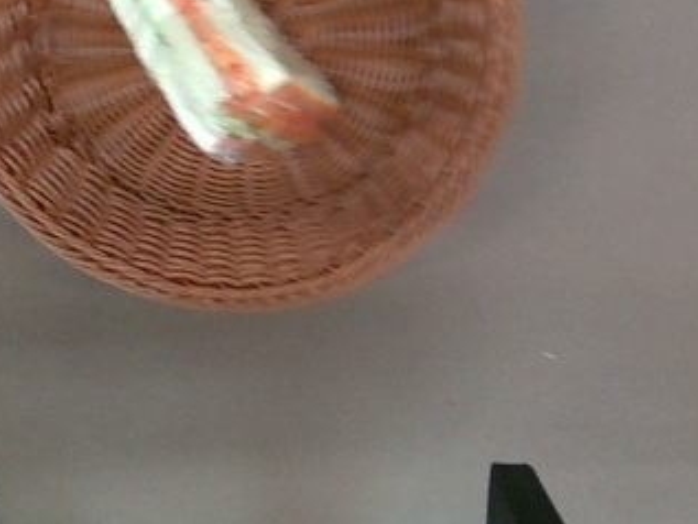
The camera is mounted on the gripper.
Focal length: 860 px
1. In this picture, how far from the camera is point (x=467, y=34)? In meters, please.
That's 0.436 meters.
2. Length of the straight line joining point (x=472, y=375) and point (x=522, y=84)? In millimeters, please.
They're about 198 millimeters apart.
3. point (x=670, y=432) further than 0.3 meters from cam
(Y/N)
Y.
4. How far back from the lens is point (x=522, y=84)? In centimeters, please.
Roughly 48.8 centimeters from the viewpoint.
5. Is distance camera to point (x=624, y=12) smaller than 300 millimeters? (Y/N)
N.
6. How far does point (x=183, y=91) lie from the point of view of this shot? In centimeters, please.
About 36.2 centimeters from the camera.
